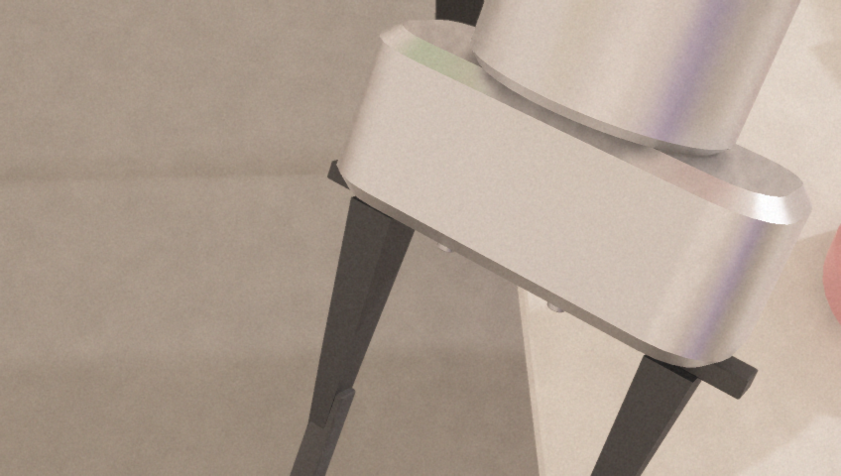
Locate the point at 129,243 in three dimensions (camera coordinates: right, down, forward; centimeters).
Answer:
(-41.8, 0.8, 172.0)

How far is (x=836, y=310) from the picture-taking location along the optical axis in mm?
745

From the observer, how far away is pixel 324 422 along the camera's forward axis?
0.368 m

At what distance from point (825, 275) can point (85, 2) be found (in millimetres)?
1585

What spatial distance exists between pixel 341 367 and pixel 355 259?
35 millimetres

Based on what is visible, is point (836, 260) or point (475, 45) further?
point (836, 260)

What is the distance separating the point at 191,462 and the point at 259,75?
69.4 centimetres

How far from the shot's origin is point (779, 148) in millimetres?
843

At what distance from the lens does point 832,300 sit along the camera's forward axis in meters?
0.749

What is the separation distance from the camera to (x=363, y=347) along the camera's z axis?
14.38 inches

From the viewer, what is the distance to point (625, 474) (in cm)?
32.0

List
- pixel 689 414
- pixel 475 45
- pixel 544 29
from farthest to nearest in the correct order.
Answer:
pixel 689 414
pixel 475 45
pixel 544 29

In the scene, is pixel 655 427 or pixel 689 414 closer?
pixel 655 427

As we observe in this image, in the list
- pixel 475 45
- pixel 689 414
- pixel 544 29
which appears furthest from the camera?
pixel 689 414

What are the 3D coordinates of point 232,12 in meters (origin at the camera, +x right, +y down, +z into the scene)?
(-0.318, -0.382, 2.030)

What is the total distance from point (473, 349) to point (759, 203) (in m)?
1.343

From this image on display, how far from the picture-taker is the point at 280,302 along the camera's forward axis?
1.656 meters

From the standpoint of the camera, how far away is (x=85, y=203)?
176.5 centimetres

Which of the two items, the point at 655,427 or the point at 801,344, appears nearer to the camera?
the point at 655,427

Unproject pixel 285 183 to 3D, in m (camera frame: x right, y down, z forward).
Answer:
(-0.202, -0.081, 1.792)

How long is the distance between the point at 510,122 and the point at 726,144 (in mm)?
53

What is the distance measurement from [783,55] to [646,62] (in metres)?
0.675

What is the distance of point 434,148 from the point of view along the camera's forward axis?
12.08 inches
